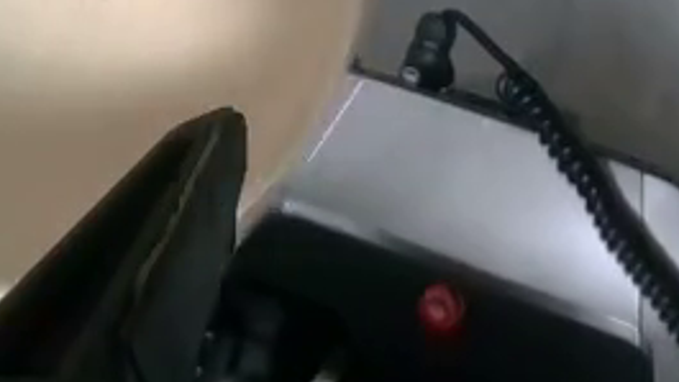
**What's the depth of the surface at column 265, row 347 in this frame?**
Estimated at 56.7 centimeters.

**Find the distance between the surface at column 613, row 16 and the camera.**
Estimated at 67.7 centimeters.

**Calculate the distance from the surface at column 477, row 375 to the surface at column 265, row 347.**
Looks like 14.0 centimeters.

**Can you estimate how far the surface at column 375, row 149 is from the surface at column 178, row 96?**
~33.3 centimeters

**What is the depth value of the surface at column 477, row 375?**
That's 52.5 centimeters.

**The surface at column 190, row 57 from the surface at column 613, row 16, distance?**
About 57.2 centimeters, straight-line.

**Depth comparison between the surface at column 190, row 57 and the surface at column 375, row 149: which is farther?**
The surface at column 375, row 149 lies farther out.

